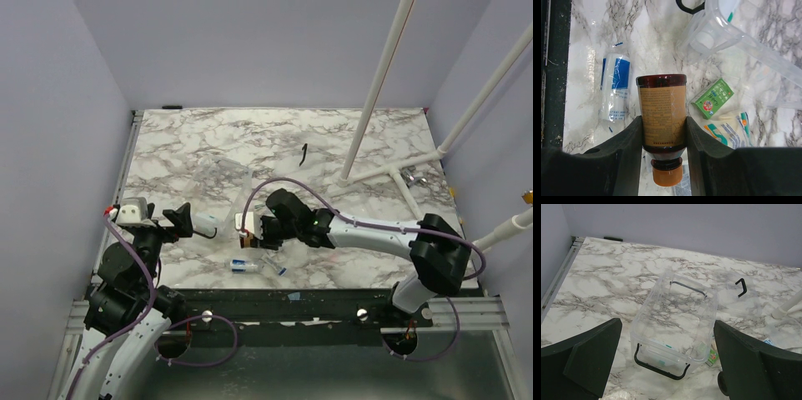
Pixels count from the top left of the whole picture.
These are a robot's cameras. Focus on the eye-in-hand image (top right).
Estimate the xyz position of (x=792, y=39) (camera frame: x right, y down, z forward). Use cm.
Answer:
(22.3, -11.0, 29.3)

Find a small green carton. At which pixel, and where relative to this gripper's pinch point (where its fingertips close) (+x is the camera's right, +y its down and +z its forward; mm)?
[712, 98], offset (64, -21, 84)

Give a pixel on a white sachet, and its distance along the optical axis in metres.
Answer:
(730, 130), 0.221 metres

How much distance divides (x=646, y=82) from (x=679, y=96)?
0.029m

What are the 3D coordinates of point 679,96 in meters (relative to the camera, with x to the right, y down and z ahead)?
(0.006, -0.002, 0.130)

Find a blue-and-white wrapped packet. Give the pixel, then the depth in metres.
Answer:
[614,87], 0.192 metres

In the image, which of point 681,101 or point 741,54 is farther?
point 741,54

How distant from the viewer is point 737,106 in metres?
0.266

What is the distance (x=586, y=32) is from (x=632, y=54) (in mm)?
67

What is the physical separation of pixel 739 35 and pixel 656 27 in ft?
0.458

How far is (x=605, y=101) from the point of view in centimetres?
19.2

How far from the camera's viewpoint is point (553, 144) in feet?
0.681

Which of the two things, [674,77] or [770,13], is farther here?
[770,13]

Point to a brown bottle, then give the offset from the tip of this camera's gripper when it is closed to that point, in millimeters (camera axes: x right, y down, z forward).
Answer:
(663,98), offset (-1, -20, -24)

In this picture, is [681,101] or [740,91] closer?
[681,101]

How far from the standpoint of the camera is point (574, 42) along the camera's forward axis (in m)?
0.210

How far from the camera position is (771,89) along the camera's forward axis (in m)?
0.282

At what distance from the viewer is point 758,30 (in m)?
0.276

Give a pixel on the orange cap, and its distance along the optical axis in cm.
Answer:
[666,177], 13.7 cm

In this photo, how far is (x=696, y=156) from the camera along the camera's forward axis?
0.070 metres

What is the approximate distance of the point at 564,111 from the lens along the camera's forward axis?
21.0 centimetres

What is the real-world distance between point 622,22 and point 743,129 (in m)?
0.232
